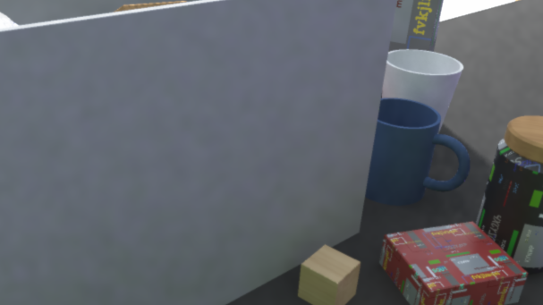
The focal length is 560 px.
[INFO] distance to the mug near (409, 153) minus distance to the jar near (535, 189): 9.5cm
[INFO] distance to the point at (285, 260) minus distance to the point at (83, 284): 12.6cm
[INFO] distance to the point at (442, 2) minus distance to the cube near (328, 279): 28.8cm
[INFO] the box near (451, 270) camera range: 41.0cm
